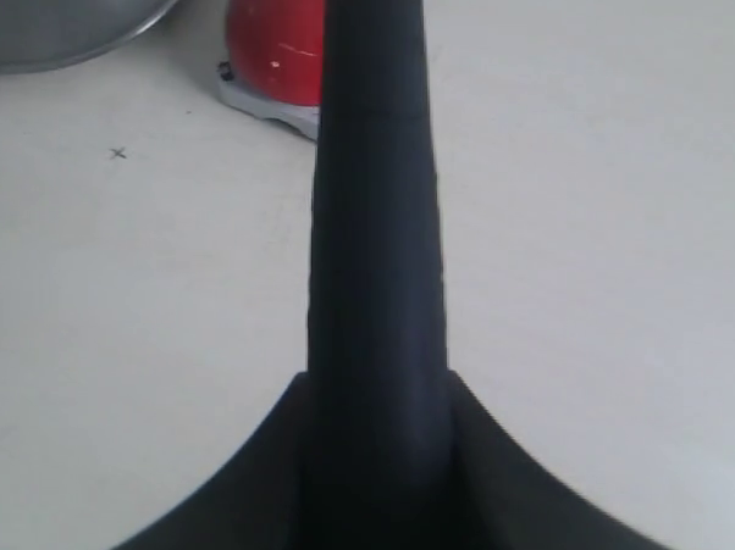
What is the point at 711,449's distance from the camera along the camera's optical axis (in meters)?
0.303

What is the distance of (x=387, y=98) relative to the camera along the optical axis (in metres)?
0.097

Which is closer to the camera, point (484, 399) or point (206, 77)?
point (484, 399)

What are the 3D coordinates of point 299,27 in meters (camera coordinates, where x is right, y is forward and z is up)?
(-0.031, 0.273, 0.114)

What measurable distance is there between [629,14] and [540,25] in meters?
0.054

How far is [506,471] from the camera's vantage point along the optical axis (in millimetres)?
81

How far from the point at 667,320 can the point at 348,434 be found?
278 millimetres

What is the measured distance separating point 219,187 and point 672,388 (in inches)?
10.05

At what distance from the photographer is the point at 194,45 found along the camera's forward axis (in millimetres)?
336

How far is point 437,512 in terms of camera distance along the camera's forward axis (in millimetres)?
86

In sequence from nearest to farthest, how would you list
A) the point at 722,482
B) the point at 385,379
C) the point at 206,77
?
1. the point at 385,379
2. the point at 722,482
3. the point at 206,77

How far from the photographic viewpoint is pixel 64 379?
0.300m

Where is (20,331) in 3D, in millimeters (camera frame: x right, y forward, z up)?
(-172, 304, -28)

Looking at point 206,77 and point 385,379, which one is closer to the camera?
point 385,379

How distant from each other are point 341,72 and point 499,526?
0.237ft

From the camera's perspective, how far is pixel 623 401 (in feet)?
1.005

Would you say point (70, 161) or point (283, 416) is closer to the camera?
point (283, 416)

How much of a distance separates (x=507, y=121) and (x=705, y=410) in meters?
0.180

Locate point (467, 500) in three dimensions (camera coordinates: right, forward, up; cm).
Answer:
(1.3, 7.9, -2.9)

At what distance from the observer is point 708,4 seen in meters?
0.357

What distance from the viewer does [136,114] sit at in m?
0.328

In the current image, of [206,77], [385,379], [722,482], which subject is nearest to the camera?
[385,379]
